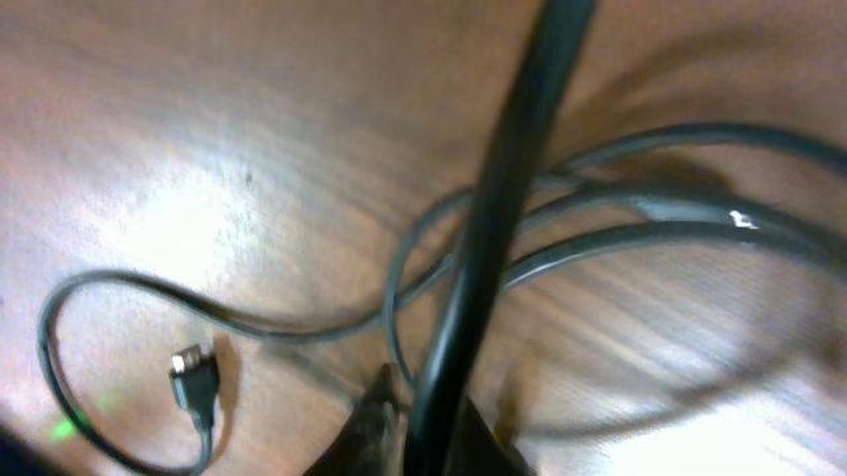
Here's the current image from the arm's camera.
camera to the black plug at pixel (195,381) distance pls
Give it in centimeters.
23.5

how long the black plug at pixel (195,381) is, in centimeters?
5.0

